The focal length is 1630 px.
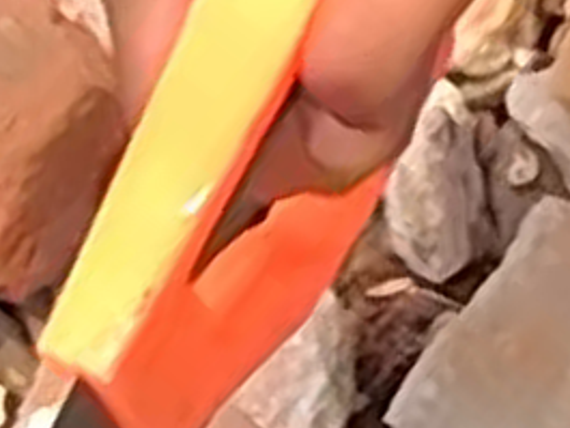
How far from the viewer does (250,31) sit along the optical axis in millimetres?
278

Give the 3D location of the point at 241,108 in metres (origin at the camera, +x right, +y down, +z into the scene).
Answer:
(-0.007, -0.018, 0.275)

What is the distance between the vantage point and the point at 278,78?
276mm

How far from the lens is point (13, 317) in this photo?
0.490 meters

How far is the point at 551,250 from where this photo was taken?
0.462 meters

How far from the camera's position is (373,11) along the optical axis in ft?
0.894

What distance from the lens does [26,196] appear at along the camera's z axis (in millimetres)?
451

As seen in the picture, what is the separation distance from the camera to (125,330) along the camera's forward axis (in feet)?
0.868

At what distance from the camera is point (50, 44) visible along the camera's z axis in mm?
467

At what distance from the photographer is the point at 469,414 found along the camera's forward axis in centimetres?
43.0
